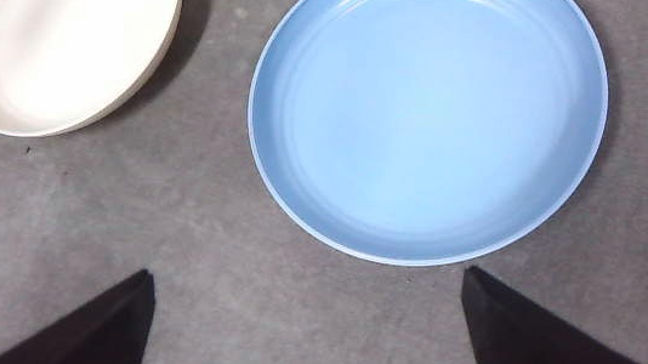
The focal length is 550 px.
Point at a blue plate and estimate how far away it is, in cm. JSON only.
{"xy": [426, 111], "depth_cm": 32.7}
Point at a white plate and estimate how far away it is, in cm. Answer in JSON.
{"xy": [64, 28], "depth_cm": 43.1}
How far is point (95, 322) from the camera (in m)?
0.096
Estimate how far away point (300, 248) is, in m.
0.326
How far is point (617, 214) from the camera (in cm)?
28.6
